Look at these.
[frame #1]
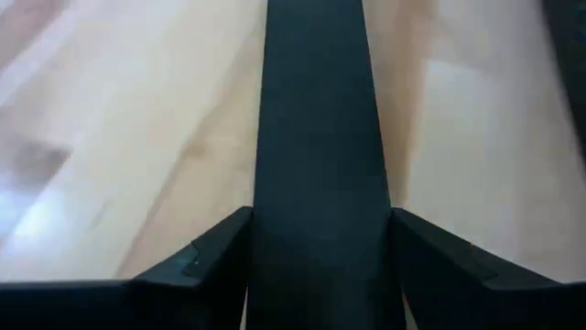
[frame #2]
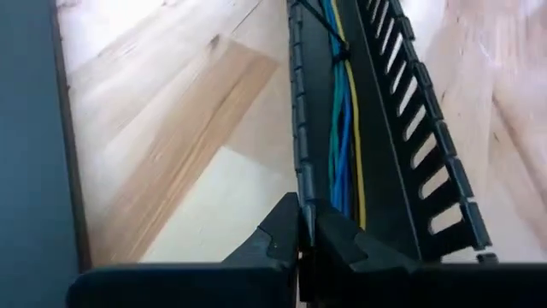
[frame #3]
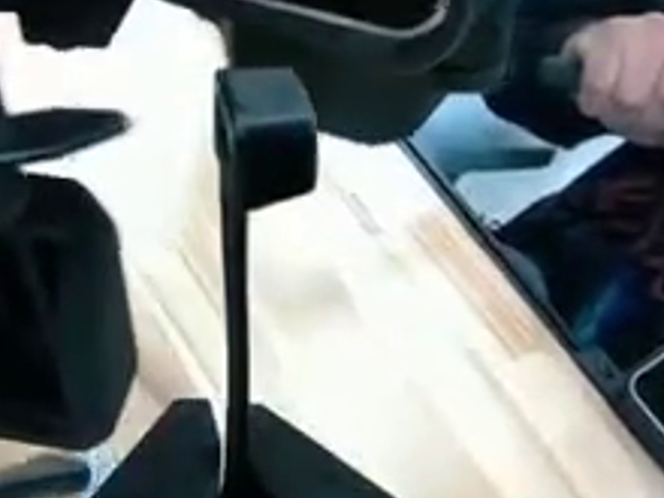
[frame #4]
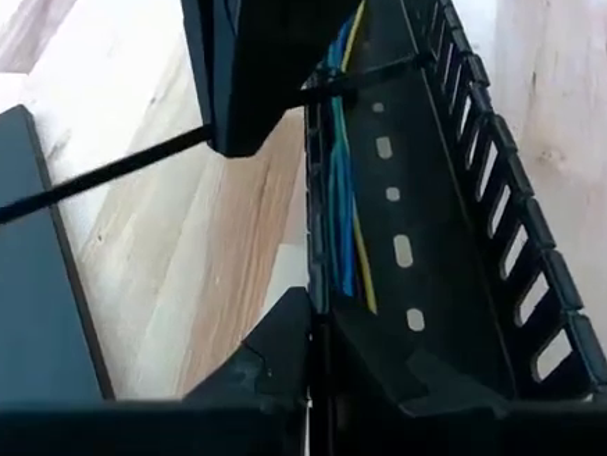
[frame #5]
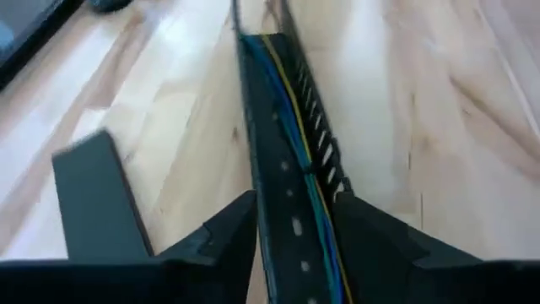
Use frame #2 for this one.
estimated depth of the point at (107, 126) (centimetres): 13
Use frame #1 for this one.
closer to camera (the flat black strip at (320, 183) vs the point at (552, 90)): flat black strip at (320, 183)
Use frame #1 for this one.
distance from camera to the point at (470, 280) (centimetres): 6
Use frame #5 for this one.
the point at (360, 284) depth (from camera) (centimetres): 8
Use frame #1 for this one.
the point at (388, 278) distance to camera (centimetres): 10
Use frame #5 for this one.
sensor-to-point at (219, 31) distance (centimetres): 33
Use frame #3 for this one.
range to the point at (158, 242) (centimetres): 29
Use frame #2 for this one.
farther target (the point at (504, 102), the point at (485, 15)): point at (485, 15)
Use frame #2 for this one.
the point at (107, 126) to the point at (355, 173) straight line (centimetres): 12
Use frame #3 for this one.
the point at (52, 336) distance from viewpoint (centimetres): 14
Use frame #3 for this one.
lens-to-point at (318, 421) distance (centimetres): 28
